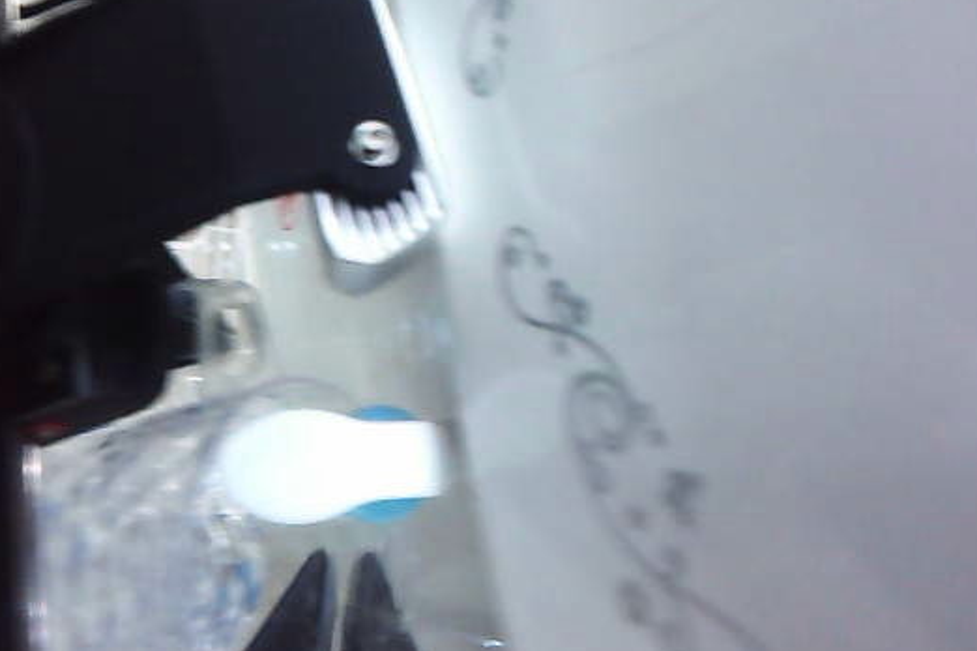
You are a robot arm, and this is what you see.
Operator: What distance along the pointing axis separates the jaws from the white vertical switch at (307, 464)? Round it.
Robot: 5 centimeters
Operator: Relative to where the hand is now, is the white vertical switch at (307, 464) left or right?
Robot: Left
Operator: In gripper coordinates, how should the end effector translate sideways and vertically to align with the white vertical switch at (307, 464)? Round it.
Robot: Left 1 centimeter, then down 4 centimeters
